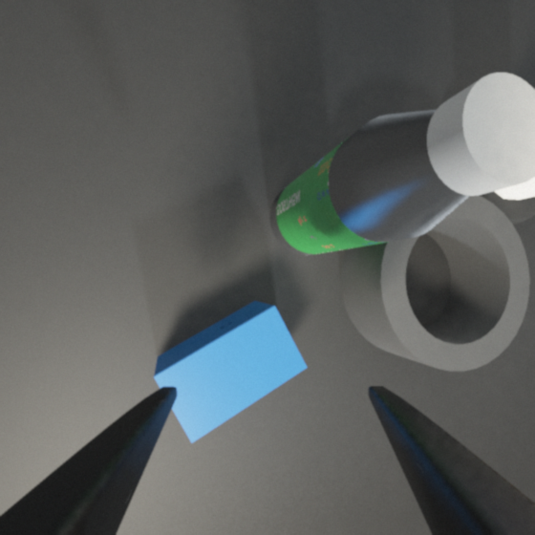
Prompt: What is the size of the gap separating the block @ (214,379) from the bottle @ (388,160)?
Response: 4 centimeters

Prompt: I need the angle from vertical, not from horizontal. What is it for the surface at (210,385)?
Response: 90 deg

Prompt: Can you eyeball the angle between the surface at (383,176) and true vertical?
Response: 21 deg

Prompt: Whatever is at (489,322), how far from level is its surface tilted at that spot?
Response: 90 deg

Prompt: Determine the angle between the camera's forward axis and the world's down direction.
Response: 15 deg

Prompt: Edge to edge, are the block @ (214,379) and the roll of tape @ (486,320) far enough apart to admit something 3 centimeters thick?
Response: yes

